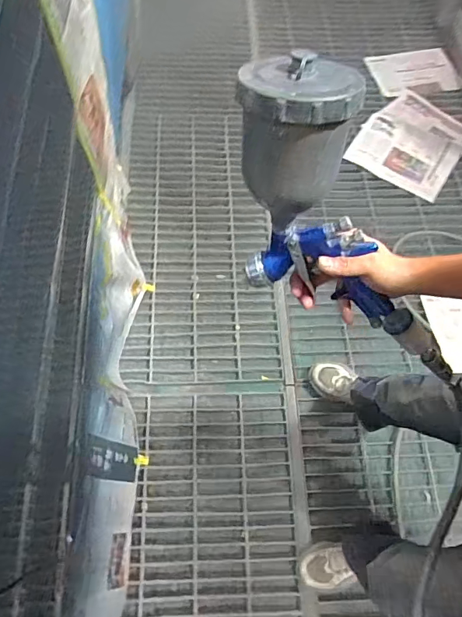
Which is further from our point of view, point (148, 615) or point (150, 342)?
point (150, 342)

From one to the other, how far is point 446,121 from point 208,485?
1.674 metres

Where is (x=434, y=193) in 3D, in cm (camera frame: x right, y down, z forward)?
(79.1, -44.6, 170.9)

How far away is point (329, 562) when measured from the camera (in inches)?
43.29

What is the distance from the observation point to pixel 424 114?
5.958ft

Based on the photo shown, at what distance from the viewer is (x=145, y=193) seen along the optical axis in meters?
1.629

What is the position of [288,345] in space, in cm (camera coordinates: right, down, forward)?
(18.4, 11.8, 139.7)

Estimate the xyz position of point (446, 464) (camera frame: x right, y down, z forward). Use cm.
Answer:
(63.0, 45.5, 128.2)

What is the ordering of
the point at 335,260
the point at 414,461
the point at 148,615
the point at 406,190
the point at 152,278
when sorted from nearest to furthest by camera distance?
1. the point at 335,260
2. the point at 148,615
3. the point at 414,461
4. the point at 152,278
5. the point at 406,190

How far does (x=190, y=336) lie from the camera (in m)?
1.417

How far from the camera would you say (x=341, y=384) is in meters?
1.274

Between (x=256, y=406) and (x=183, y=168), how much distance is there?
946mm

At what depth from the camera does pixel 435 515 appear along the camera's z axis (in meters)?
1.215

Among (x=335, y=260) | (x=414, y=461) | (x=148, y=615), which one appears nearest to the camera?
(x=335, y=260)

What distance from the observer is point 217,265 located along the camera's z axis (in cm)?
155.3

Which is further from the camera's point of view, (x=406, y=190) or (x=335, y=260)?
(x=406, y=190)

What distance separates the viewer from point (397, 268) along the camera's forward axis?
1.539ft

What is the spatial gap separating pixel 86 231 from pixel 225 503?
2.641 ft

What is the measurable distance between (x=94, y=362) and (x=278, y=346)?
0.599m

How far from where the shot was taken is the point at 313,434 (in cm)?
130.3

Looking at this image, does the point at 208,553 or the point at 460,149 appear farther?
the point at 460,149

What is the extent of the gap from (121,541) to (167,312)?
26.19 inches

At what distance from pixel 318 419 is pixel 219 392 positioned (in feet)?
1.008
